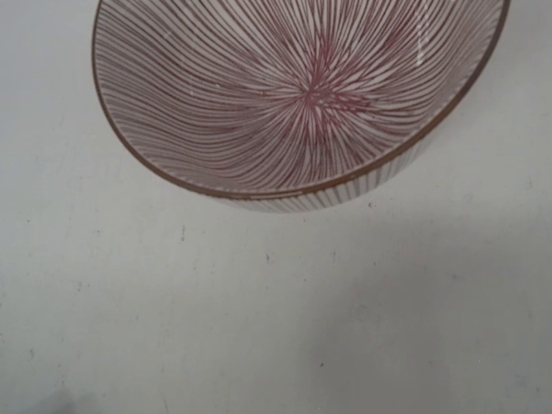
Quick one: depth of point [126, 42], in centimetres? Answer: In this image, the depth of point [126, 42] is roughly 15.3 centimetres.
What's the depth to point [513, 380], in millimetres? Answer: Point [513, 380] appears at a camera distance of 130 millimetres.
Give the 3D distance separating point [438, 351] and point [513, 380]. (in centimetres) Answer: The direct distance between point [438, 351] and point [513, 380] works out to 2.2 centimetres.
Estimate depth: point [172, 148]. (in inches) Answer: In camera coordinates, point [172, 148] has a depth of 5.6 inches.
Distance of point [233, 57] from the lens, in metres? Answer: The estimated depth of point [233, 57] from the camera is 0.177 metres.
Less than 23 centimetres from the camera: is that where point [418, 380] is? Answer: Yes
